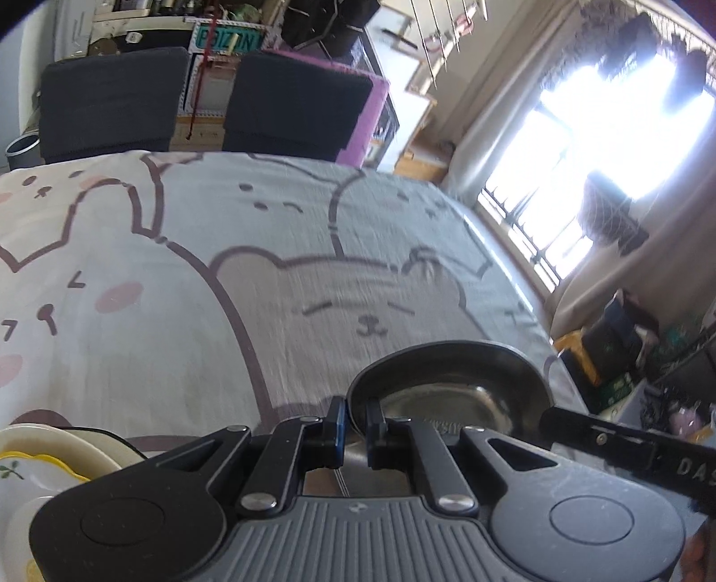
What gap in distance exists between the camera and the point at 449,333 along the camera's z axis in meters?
0.388

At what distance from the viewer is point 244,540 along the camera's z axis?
0.047m

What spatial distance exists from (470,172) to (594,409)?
1.993m

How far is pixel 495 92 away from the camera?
2001 millimetres

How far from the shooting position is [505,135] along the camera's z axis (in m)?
2.186

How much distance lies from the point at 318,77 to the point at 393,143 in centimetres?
160.3

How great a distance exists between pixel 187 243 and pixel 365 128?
1.752m

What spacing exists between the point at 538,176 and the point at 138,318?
2811mm

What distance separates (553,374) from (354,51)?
6.298 feet

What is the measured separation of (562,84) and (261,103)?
5.494 feet

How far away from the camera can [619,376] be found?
1351mm

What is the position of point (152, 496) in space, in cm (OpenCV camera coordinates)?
(-4.3, 3.6, 5.5)

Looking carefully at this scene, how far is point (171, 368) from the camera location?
0.780 ft

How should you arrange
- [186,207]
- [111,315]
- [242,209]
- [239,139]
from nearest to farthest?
1. [111,315]
2. [186,207]
3. [242,209]
4. [239,139]

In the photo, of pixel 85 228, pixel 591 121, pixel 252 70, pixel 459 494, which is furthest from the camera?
pixel 591 121

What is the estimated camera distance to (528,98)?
1.898m

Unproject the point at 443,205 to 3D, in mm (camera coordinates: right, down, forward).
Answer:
(166, -233, 596)

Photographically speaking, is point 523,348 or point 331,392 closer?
point 331,392

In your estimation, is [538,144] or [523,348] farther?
[538,144]

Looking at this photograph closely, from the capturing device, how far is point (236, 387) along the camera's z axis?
253 millimetres

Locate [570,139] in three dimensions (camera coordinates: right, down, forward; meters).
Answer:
(1.620, -1.416, 1.846)

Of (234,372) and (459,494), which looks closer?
(459,494)

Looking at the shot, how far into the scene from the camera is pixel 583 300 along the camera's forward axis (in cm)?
175.0
